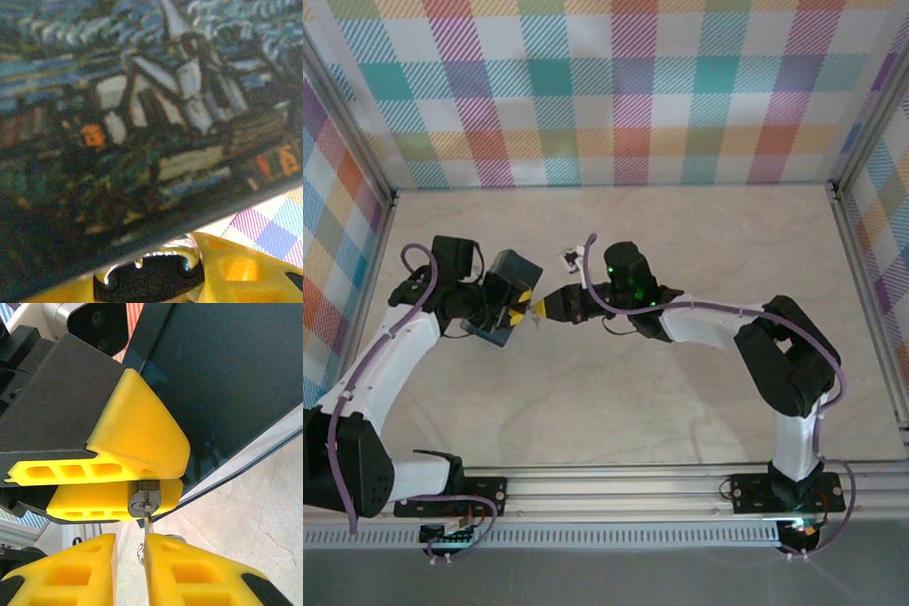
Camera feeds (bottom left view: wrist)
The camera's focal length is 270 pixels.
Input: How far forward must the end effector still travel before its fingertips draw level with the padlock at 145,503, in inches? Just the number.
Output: 0.7
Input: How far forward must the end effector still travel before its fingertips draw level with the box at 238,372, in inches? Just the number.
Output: 0.7
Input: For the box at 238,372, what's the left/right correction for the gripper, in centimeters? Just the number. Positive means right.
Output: 3.3
